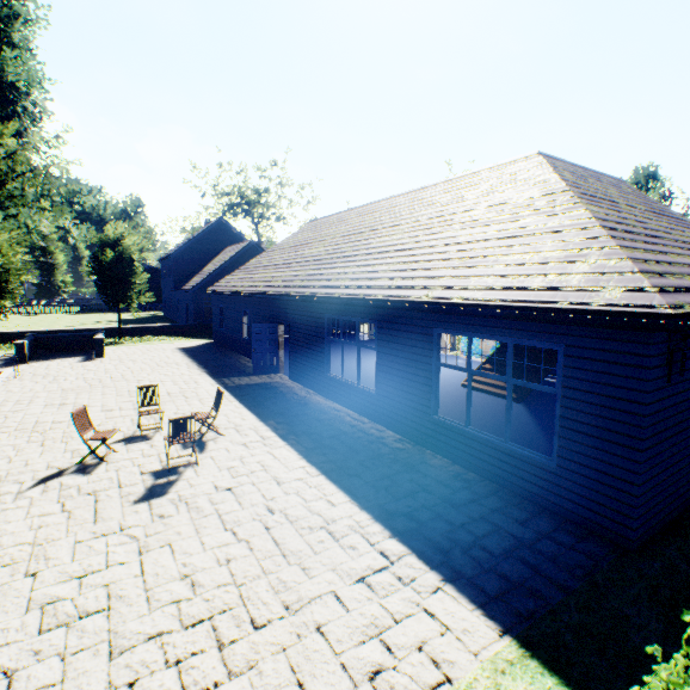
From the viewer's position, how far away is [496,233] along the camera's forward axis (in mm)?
8783

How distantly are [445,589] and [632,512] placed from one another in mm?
2950

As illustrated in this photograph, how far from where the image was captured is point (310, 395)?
13350mm

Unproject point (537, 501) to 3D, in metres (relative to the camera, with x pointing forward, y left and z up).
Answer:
(6.70, -3.36, -2.71)

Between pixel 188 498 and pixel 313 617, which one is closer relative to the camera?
pixel 313 617

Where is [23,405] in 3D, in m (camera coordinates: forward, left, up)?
(12.20, 10.06, -1.85)

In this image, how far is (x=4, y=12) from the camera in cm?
3695

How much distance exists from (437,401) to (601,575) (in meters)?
4.19

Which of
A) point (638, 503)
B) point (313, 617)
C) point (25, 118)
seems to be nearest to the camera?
point (313, 617)

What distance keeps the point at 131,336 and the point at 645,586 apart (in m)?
30.6

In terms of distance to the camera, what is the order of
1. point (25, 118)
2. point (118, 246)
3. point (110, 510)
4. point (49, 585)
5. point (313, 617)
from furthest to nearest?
point (25, 118) > point (118, 246) > point (110, 510) > point (49, 585) > point (313, 617)

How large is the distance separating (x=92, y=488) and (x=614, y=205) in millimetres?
12864

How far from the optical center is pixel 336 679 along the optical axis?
3809 millimetres

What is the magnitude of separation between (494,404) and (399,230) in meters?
6.56

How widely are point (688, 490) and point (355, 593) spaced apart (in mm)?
5999

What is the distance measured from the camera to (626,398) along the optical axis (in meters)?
5.38

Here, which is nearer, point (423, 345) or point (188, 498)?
point (188, 498)

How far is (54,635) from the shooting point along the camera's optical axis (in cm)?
430

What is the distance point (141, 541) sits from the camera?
19.1 ft

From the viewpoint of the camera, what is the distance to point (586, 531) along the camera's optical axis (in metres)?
6.00

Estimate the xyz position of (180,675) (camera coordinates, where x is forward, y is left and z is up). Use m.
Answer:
(3.87, 1.59, -3.19)

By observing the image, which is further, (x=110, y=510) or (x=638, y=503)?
(x=110, y=510)

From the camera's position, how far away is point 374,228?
14.8 metres
